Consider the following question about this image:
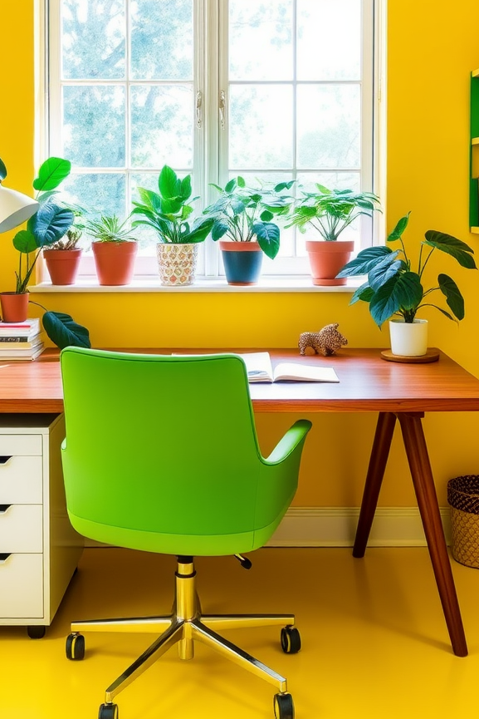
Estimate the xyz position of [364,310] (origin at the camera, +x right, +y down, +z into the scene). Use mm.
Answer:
(448, -179, 3016)

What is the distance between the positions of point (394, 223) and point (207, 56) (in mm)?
932

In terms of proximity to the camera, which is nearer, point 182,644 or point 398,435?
point 182,644

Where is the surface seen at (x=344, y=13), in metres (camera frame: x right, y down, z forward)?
(0.40, -1.29, 3.02)

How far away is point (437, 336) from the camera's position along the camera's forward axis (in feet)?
9.97

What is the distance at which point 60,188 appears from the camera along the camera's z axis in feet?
10.1

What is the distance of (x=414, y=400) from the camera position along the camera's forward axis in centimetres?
226

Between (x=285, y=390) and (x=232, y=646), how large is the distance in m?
0.66

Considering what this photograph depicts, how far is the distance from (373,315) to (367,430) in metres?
0.68

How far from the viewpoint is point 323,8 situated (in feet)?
9.89

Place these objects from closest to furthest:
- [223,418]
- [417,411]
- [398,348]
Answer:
[223,418] < [417,411] < [398,348]

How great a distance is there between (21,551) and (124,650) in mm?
396

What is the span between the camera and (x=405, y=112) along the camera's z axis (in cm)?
290

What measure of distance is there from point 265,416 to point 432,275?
30.8 inches

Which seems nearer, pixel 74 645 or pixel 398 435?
pixel 74 645

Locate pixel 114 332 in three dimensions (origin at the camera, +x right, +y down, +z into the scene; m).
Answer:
(-0.45, -0.10, 3.02)

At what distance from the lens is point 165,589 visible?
2.80 meters

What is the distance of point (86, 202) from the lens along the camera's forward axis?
3.10 meters

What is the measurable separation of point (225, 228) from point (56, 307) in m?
0.68

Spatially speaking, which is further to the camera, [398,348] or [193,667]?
[398,348]

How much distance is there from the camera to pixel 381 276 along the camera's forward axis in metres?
2.59

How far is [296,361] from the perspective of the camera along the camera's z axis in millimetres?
2717

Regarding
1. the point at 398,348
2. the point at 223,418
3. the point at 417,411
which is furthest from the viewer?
the point at 398,348
